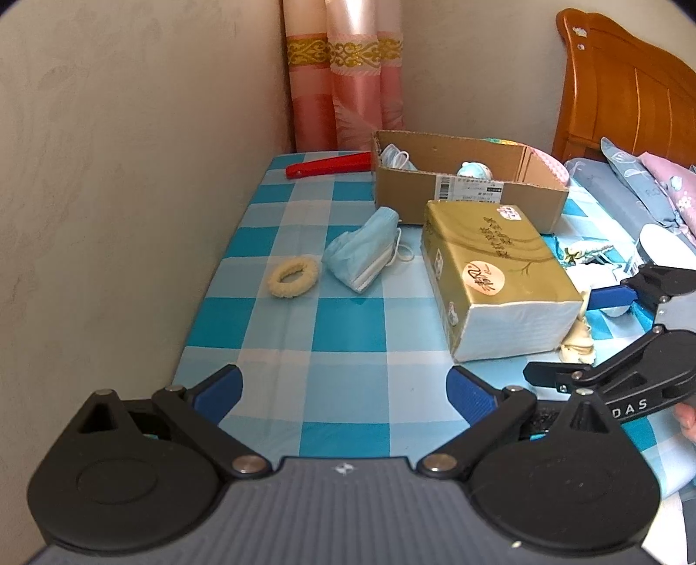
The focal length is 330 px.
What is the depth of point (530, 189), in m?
0.296
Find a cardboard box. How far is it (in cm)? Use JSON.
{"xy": [470, 191], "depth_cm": 30.7}
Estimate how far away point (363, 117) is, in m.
0.533
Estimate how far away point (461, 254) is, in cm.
21.5
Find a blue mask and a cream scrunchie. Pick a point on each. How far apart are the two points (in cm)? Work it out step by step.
Blue mask: pixel (366, 254), depth: about 27.9 cm
Cream scrunchie: pixel (292, 276), depth: about 29.0 cm
Difference in the image plane: about 6.8 cm
Depth difference = 29.0 - 27.9 = 1.1 cm
Straight-line distance = sqrt(difference in the image plane^2 + depth difference^2) = sqrt(6.8^2 + 1.1^2) = 6.9 cm
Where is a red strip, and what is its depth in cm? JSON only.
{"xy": [329, 164], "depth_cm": 45.7}
